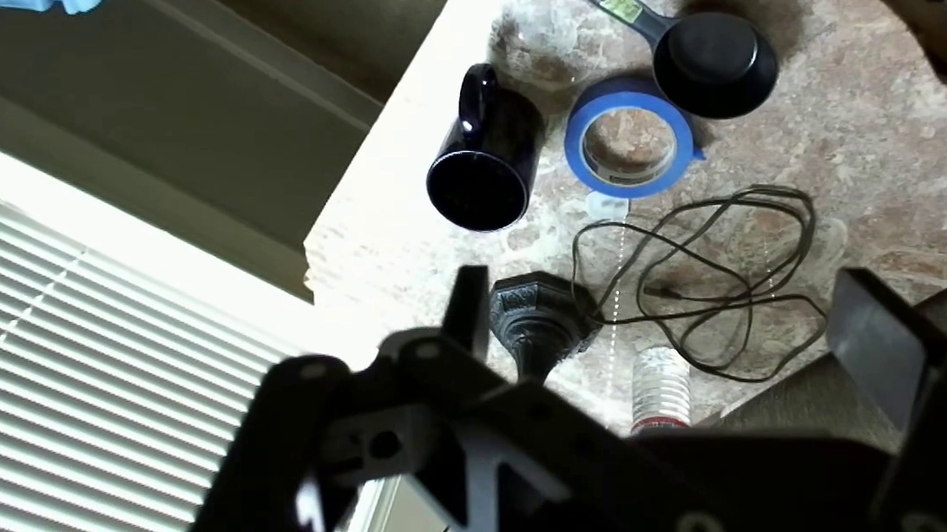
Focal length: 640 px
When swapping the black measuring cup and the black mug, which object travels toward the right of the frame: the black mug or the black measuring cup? The black mug.
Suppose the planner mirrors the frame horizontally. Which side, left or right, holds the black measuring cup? Left.
